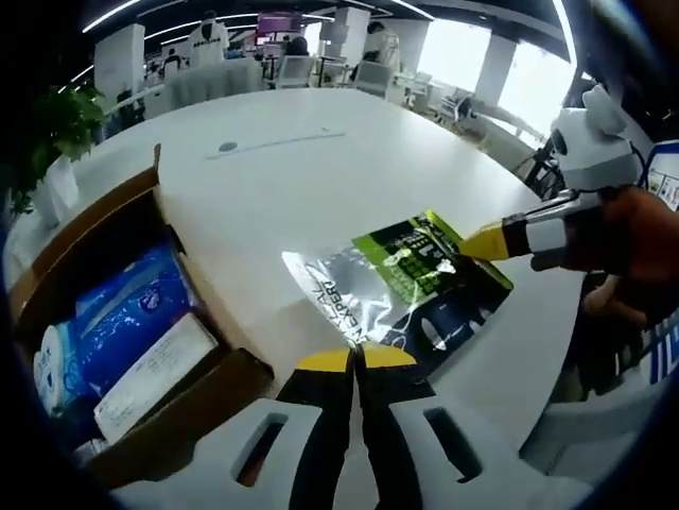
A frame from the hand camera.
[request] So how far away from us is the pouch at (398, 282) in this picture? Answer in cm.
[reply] Looks like 15.8 cm.
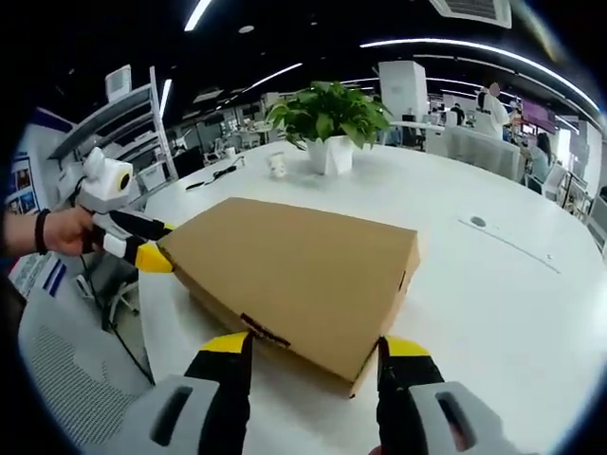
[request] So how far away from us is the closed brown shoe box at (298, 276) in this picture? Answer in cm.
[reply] Looks like 14.1 cm.
